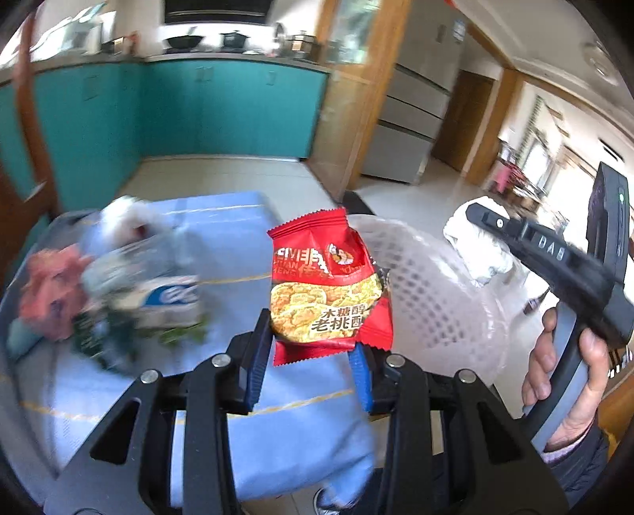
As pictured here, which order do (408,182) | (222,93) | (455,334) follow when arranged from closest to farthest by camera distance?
1. (455,334)
2. (222,93)
3. (408,182)

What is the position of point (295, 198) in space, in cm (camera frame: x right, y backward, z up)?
(-6.3, -139.4, 33.0)

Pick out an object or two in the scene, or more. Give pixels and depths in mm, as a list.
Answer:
- pale pink perforated basket (448, 301): 324 mm
- red snack packet (329, 285): 116 mm
- white wrapper (476, 246): 176 mm
- blue tablecloth (246, 246): 324 mm

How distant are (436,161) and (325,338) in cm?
473.1

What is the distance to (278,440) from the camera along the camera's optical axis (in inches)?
6.13

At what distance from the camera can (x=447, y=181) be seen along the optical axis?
283.0 cm

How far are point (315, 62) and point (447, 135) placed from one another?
3754mm

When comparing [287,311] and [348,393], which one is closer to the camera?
[287,311]

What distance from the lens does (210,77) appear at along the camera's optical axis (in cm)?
118.5

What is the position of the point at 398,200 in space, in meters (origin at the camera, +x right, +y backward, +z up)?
(0.706, -1.749, 0.423)

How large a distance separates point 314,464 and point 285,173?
1680mm

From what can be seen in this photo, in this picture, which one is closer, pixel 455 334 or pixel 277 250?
pixel 277 250

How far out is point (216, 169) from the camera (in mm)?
1476

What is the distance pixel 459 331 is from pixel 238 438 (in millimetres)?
325

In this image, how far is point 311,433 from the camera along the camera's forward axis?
6.42 inches

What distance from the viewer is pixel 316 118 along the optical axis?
1.621 m

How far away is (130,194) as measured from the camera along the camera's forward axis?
1079 millimetres

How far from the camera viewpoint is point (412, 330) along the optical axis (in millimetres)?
372
